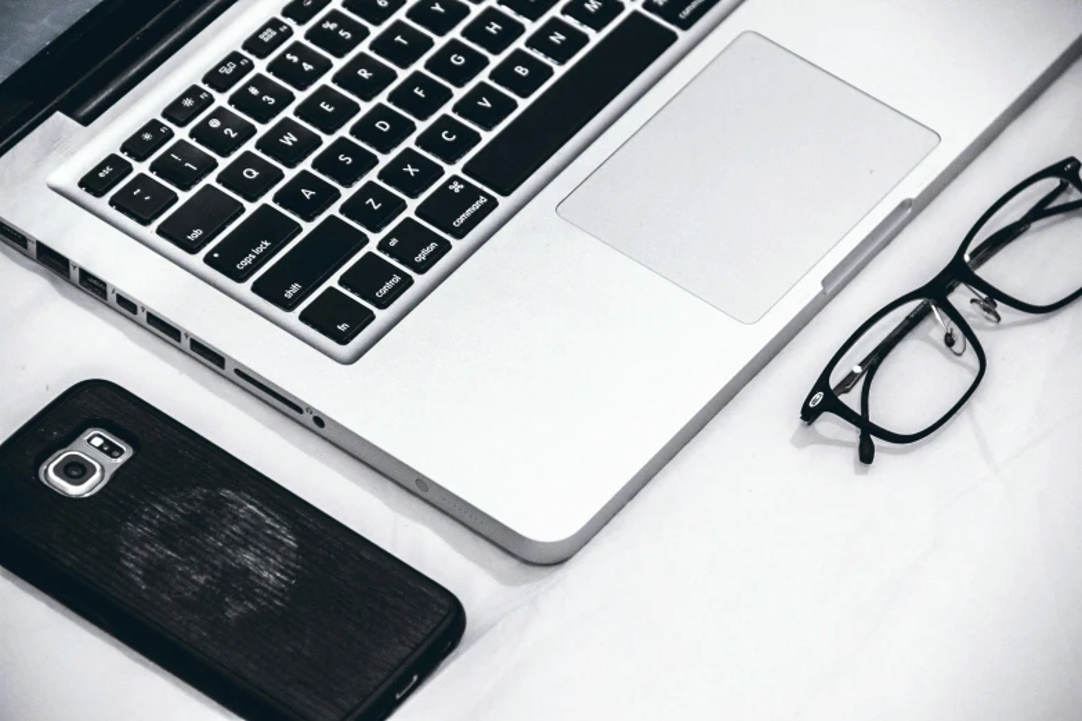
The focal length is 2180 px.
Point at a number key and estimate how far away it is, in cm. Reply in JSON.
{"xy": [261, 98], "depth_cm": 73.6}
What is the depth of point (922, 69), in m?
0.76
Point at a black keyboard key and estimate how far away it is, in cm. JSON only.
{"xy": [570, 104], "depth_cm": 75.0}
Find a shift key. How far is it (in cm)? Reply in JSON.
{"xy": [310, 263], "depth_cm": 70.6}
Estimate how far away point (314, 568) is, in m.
0.68
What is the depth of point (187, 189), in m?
0.72
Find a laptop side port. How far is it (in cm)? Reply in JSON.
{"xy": [268, 391], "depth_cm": 70.9}
